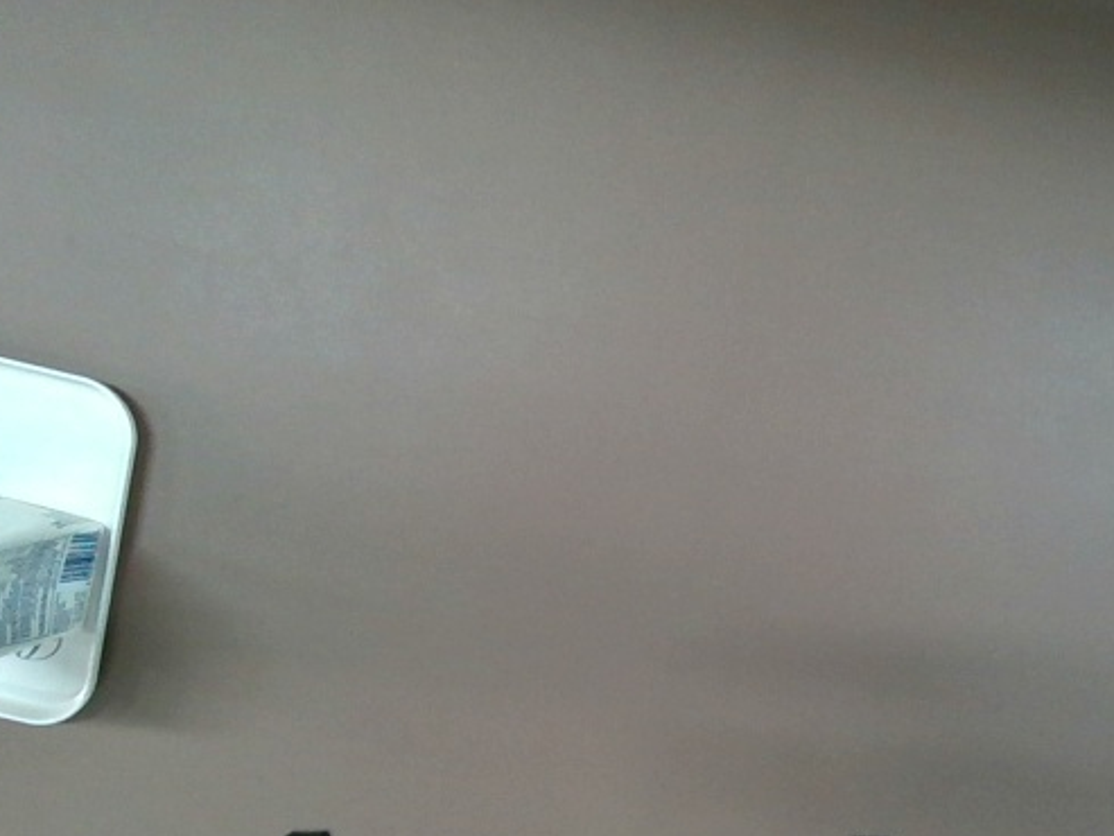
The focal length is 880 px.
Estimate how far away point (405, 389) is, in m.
0.531
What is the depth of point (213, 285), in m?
0.521
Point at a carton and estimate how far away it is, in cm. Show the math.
Position in the image: (12, 588)
Edges: (20, 502), (20, 649)
Apparent size = 649 − 502 = 147 px
Actual size ≈ 8.8 cm
Depth = focal length × actual size / apparent size = 880 × 8.8 / 147 = 52.7 cm
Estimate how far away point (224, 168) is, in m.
0.512
